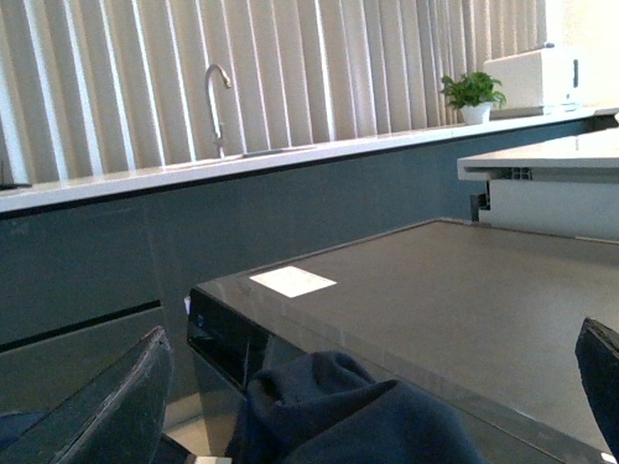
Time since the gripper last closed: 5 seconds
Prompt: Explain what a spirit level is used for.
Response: A spirit level is used to check whether a surface is perfectly horizontal or vertical.

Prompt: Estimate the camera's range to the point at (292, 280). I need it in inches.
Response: 27.6 inches.

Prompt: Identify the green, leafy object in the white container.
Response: It is a potted plant.

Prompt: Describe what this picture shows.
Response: A dark table with a white sheet on it and dark cloth in front stands in a room where a long counter with a faucet and a potted plant runs along a wall of pale vertical blinds.

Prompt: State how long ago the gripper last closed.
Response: 5 seconds ago

